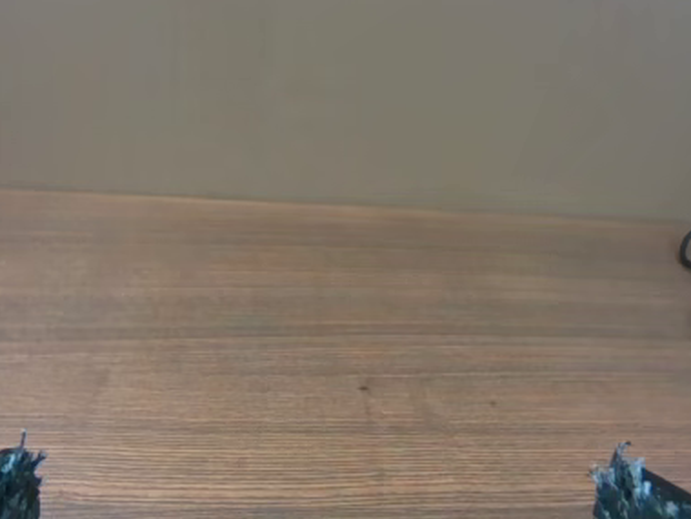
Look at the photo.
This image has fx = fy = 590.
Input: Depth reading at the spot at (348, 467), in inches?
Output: approx. 12.6 inches
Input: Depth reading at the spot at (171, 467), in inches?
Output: approx. 12.0 inches
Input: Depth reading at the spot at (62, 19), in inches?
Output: approx. 20.5 inches
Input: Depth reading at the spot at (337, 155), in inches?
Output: approx. 24.1 inches
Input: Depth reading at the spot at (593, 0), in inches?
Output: approx. 22.1 inches
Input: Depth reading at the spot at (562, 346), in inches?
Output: approx. 17.5 inches
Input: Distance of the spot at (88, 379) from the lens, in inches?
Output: approx. 14.1 inches
